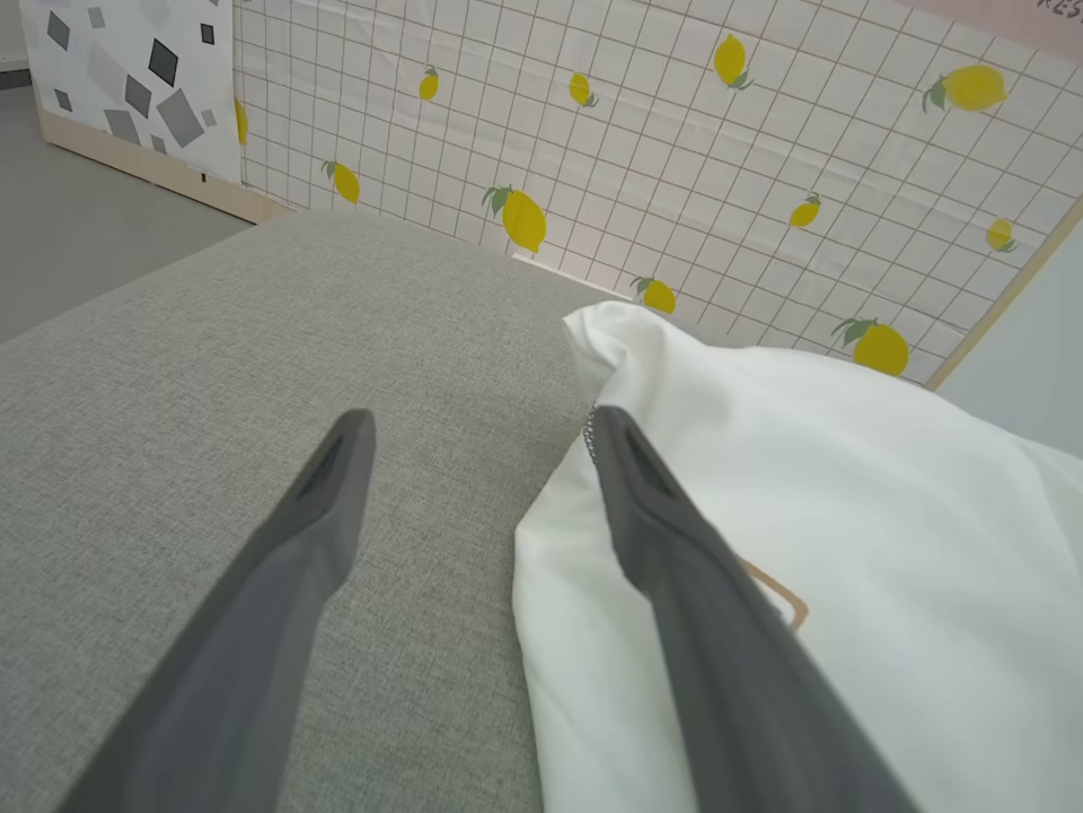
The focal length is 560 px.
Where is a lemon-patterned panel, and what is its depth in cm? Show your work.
Location: (645, 137)
Edges: (237, 44), (1051, 225)
Apparent size = sqrt((1051 - 237)^2 + (225 - 44)^2) = 834 px
True size: about 119.8 cm
Depth = focal length * true size / apparent size = 560 * 119.8 / 834 = 80.4 cm
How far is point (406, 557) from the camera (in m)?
0.20
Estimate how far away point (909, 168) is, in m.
0.68
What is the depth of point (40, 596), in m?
0.17
